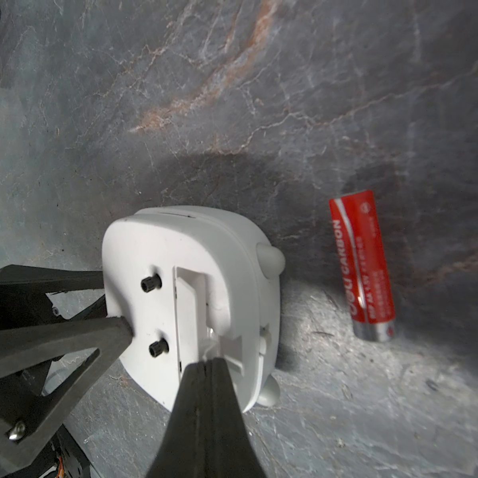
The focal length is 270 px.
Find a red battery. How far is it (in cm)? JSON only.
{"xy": [355, 216], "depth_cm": 8.8}
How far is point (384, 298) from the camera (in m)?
0.088
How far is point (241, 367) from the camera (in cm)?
10.5
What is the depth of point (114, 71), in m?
0.172
